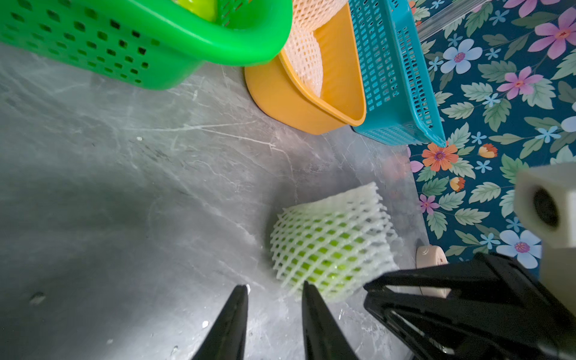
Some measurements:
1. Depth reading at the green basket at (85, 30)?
The camera is separated from the green basket at (85, 30) by 0.090 m.
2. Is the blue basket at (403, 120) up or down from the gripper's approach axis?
For pointing at the blue basket at (403, 120), the required vertical shift in the gripper frame is up.
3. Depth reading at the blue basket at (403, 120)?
The camera is separated from the blue basket at (403, 120) by 0.308 m.
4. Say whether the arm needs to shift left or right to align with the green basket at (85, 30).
The green basket at (85, 30) is positioned to the gripper's left.
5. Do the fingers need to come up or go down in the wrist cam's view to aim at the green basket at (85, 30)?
For the fingers to point right at the green basket at (85, 30), the wrist-cam view says move up.
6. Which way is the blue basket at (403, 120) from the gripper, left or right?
In the photo, the blue basket at (403, 120) is found to the right of the gripper.
